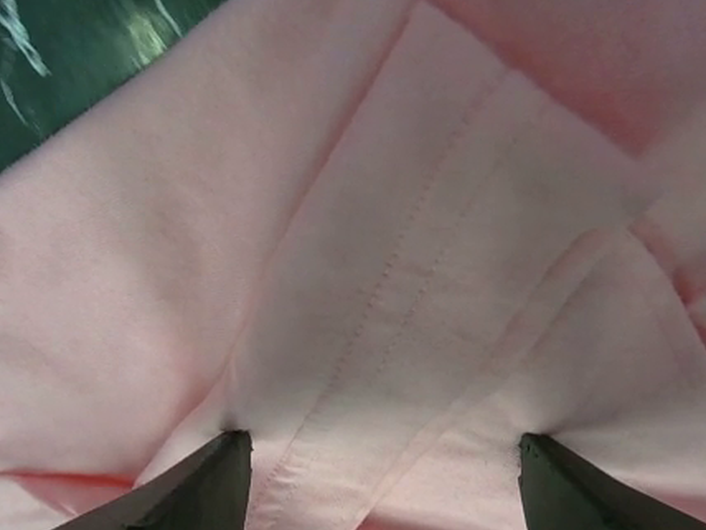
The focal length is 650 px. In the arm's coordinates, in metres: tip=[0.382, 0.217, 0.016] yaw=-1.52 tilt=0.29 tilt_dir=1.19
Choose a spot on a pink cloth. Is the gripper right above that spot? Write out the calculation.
Pink cloth: at (421, 213)
Going straight down, the gripper lands at: (381, 446)
Offset right in the picture ≈ 0.008 m
Offset up in the picture ≈ 0.060 m
Picture right, in the arm's axes = (cos(yaw), sin(yaw)) = (cos(-1.52), sin(-1.52)) = (0.051, -0.999)
Picture up, in the arm's axes = (-sin(yaw), cos(yaw)) = (0.999, 0.051)
Move = offset right × picture right + offset up × picture up = 0.008 × (0.051, -0.999) + 0.060 × (0.999, 0.051) = (0.060, -0.005) m
Target = tip + move = (0.382, 0.217) + (0.060, -0.005) = (0.442, 0.212) m
Length of the move = √(0.060² + (-0.005)²) = 0.060 m
Lined up (within 0.02 m)? 0.060 ≥ 0.02, so no
